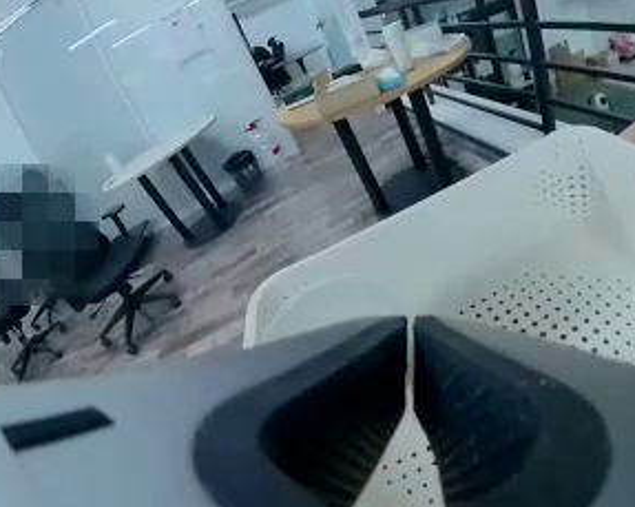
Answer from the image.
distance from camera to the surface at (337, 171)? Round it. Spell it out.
Eight feet

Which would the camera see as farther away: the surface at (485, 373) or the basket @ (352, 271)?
The basket @ (352, 271)

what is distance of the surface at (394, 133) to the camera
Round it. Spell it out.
Eight feet

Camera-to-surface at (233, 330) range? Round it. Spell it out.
Six feet

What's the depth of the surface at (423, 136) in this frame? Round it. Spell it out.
Five feet

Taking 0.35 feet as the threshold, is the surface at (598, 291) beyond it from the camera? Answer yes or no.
Yes

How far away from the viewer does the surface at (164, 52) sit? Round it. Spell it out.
Eight feet

